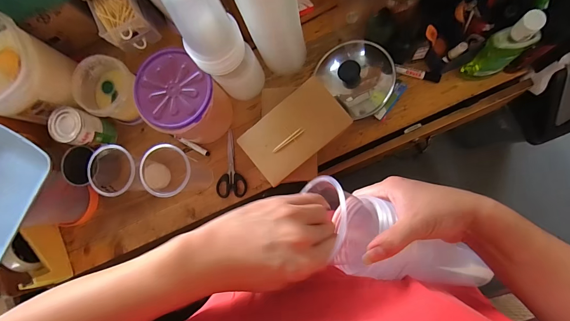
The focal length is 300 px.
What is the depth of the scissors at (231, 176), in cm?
64.9
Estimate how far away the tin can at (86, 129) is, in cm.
64.1
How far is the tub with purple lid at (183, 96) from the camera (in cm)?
59.3
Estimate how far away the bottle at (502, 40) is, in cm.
50.8
